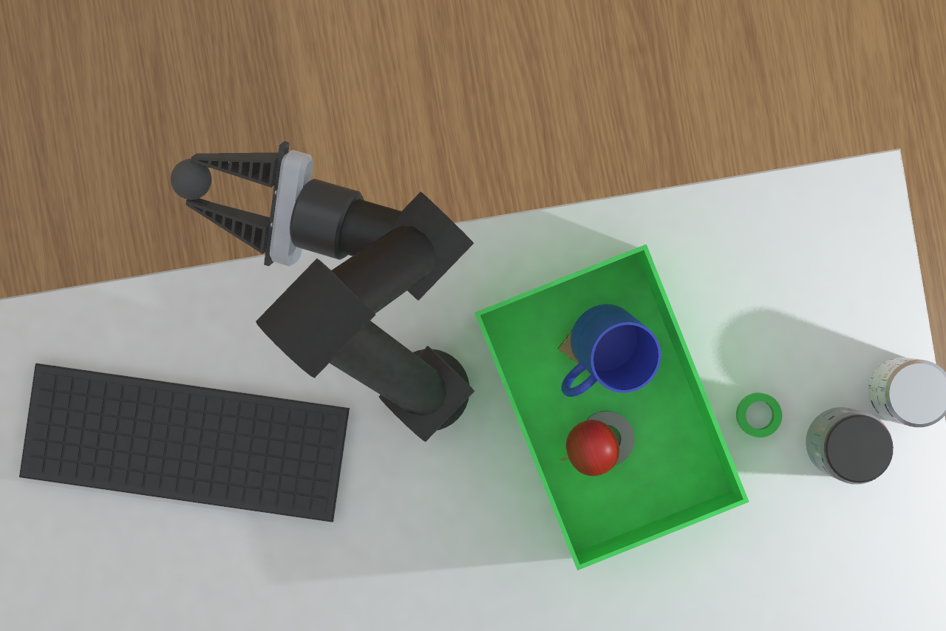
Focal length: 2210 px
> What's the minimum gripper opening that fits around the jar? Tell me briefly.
I'd put it at 0.08 m.
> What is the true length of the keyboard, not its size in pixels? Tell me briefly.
Roughly 0.36 m at its longest.
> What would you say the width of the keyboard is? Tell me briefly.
Something like 0.13 m.
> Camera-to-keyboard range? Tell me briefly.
It's about 2.49 m away.
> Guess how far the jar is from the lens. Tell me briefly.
I'd estimate 2.38 m.
